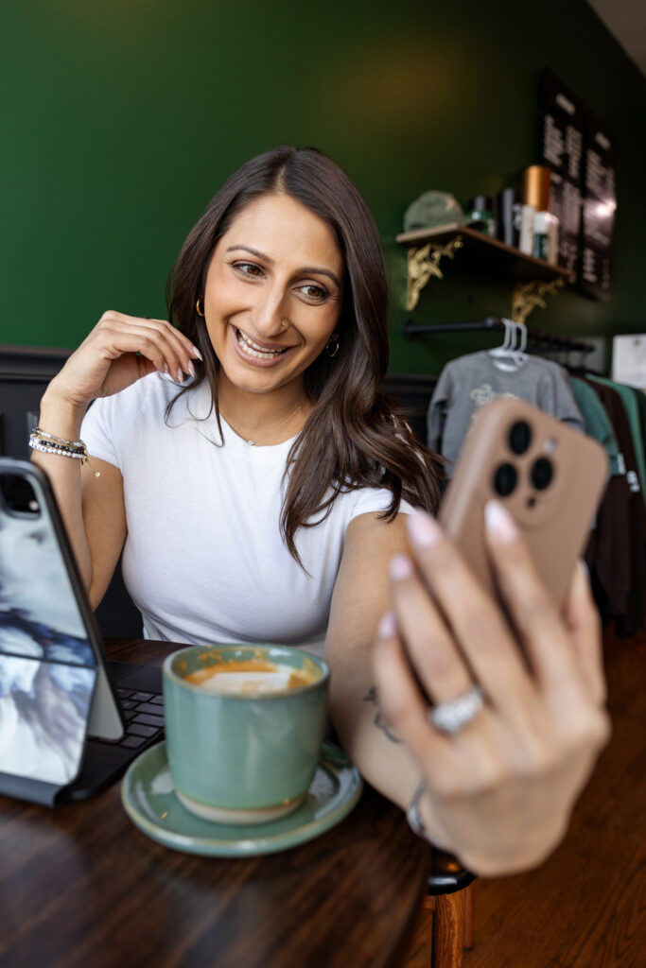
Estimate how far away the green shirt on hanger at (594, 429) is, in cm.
272.9
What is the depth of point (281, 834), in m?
0.55
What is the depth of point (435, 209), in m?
2.69
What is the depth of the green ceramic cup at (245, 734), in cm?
51.0
